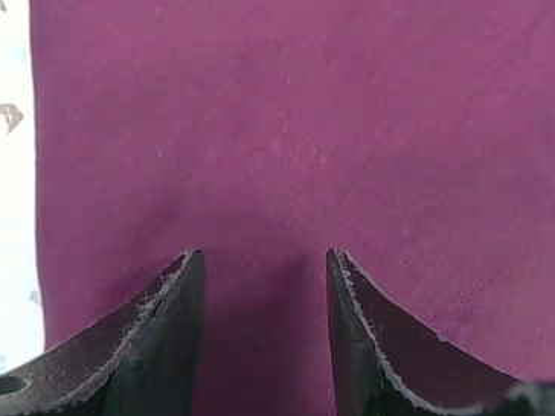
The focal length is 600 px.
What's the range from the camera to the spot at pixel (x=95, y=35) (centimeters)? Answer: 18.3 cm
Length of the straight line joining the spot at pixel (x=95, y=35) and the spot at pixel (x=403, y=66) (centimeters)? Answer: 9.9 cm
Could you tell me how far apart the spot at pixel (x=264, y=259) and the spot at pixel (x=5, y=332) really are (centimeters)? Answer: 9.1 cm
